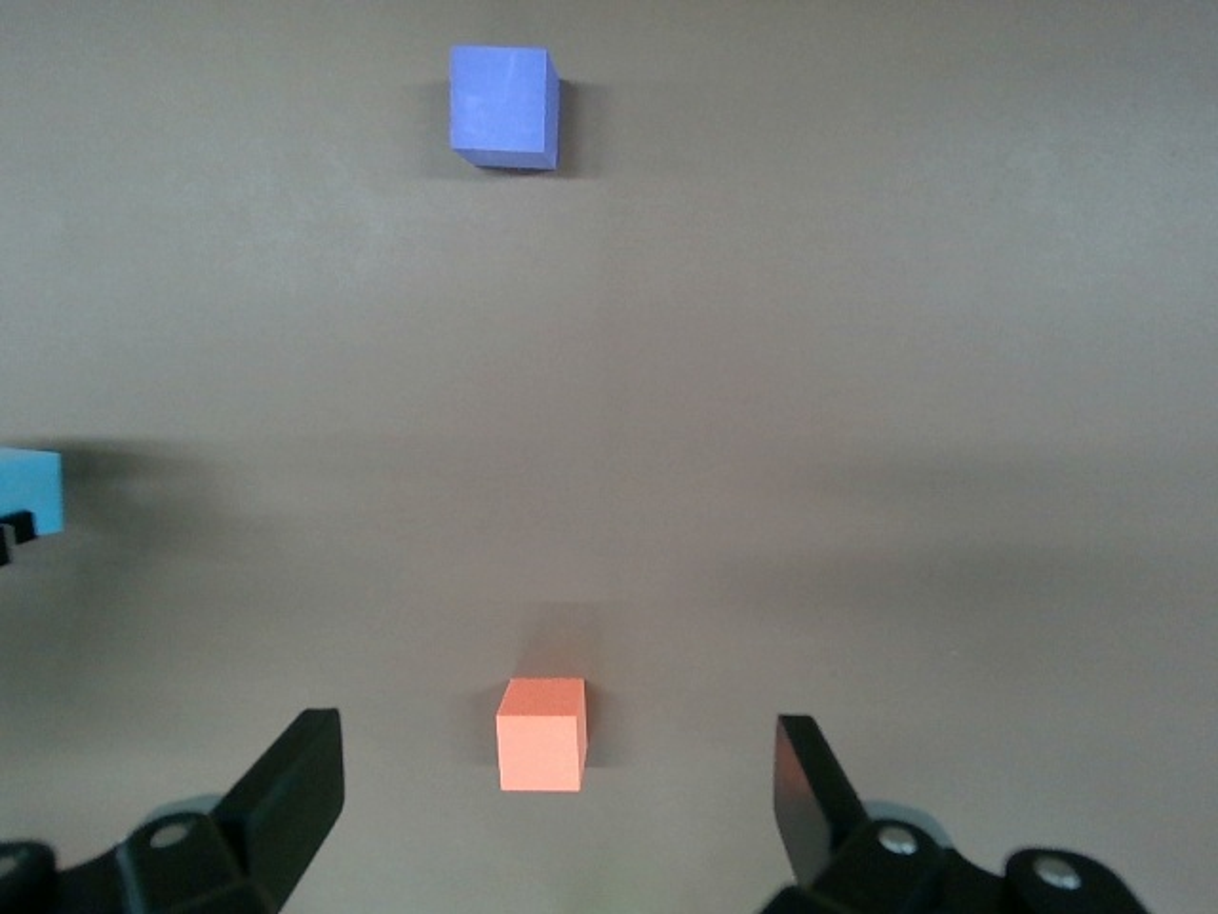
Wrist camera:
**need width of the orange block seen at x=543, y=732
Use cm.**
6.7 centimetres

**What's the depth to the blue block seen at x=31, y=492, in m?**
0.531 metres

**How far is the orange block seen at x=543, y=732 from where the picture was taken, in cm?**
54.6 centimetres

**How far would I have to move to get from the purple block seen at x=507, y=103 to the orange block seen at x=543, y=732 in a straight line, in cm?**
43.3 centimetres

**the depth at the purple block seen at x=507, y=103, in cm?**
45.3 centimetres

